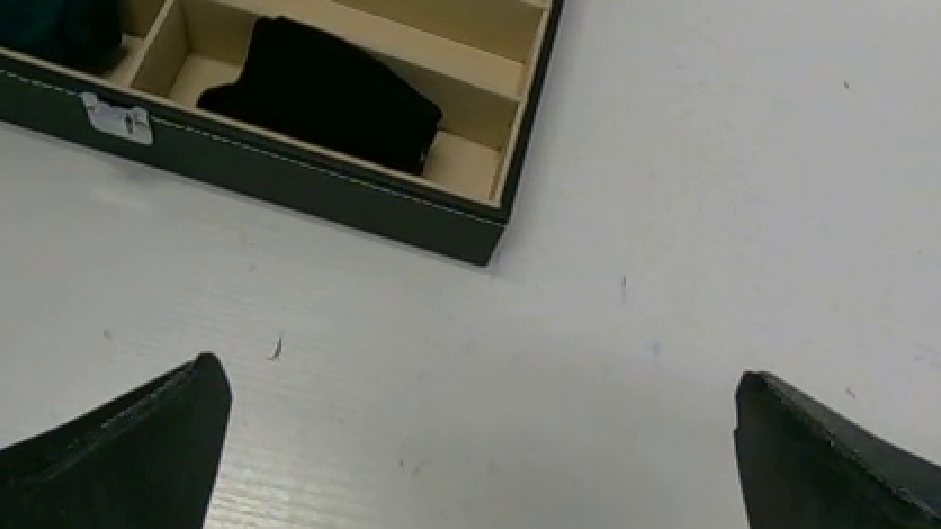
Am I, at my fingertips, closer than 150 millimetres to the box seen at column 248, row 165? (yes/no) no
